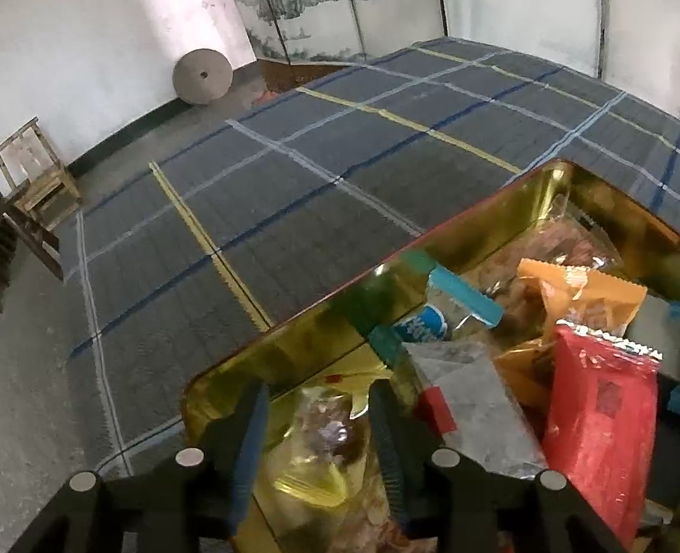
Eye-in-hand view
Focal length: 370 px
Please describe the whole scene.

A shiny metal container holding several wrapped snacks sits on a table covered with a checked cloth, with black gripper fingers reaching into it. Behind the table are pale walls, a wooden chair and a round, flat object with a hole in its middle leaning against the wall.

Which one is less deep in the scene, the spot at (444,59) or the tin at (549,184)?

The tin at (549,184).

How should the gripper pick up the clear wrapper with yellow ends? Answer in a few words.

Gently, with a light pinch.

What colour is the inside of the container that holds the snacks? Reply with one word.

Gold

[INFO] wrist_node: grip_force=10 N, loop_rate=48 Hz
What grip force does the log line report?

The log line reports a grip force of 10 N.

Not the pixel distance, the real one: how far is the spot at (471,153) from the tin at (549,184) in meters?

0.107m.

